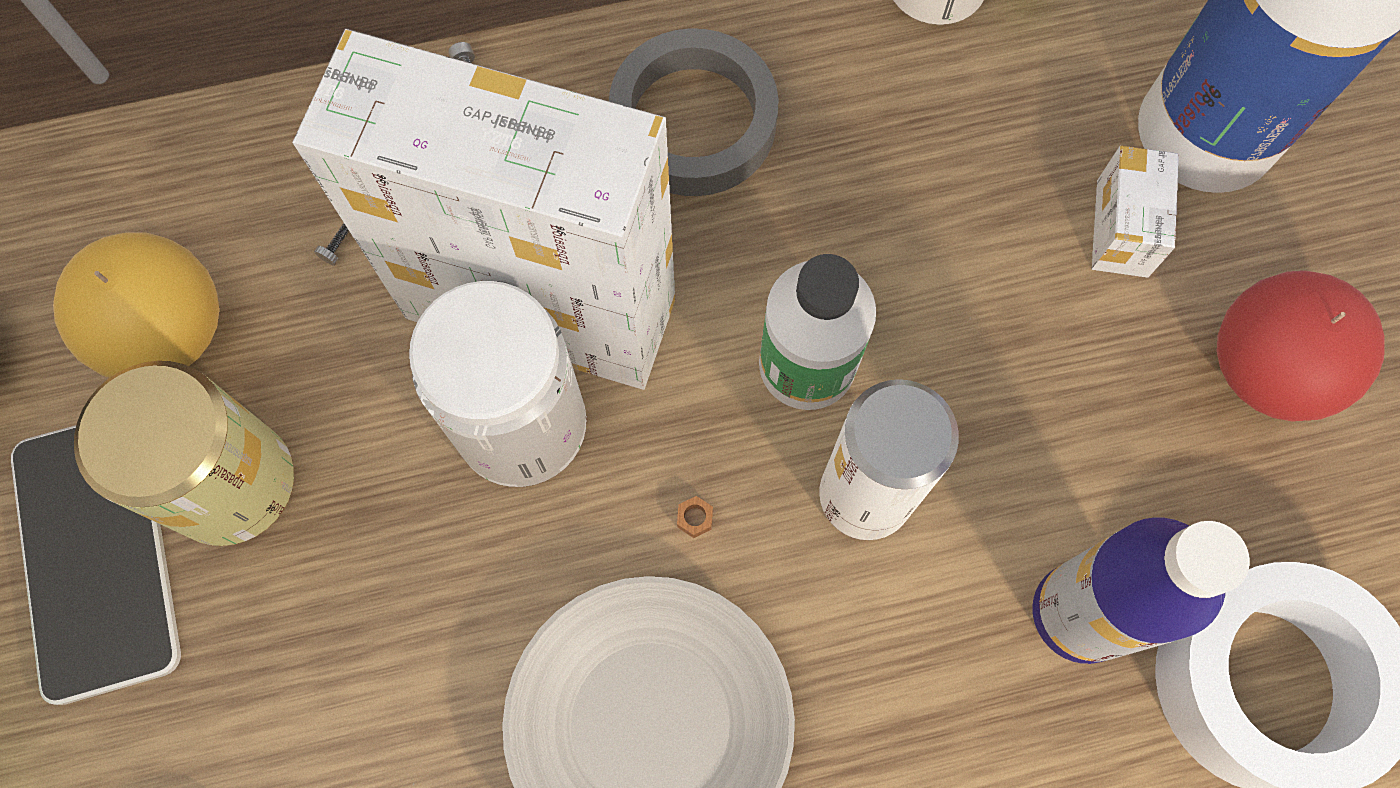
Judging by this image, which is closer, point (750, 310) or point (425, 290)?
point (425, 290)

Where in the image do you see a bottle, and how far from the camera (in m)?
[815, 332], 0.608 m

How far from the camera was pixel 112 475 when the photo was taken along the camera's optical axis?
57.6 cm

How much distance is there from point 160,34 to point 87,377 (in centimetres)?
135.3

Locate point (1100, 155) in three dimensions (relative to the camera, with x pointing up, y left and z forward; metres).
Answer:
(0.148, -0.249, 0.751)

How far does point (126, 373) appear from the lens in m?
0.592

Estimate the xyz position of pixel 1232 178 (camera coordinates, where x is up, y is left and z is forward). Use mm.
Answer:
(130, -320, 726)

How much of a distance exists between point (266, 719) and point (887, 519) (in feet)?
1.144

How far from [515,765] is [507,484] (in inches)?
5.98

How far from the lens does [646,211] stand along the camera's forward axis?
542 millimetres

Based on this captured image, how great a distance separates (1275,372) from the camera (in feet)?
2.111

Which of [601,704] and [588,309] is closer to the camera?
[588,309]

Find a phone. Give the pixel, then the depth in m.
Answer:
(89,578), 0.663 m

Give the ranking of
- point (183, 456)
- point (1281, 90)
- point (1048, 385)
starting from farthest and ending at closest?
point (1048, 385) > point (1281, 90) > point (183, 456)

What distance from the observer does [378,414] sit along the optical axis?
0.700 meters

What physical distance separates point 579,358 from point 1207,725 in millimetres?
380

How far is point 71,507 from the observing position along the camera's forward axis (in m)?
0.675

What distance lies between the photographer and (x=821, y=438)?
696 millimetres

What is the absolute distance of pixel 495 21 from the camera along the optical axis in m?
1.860
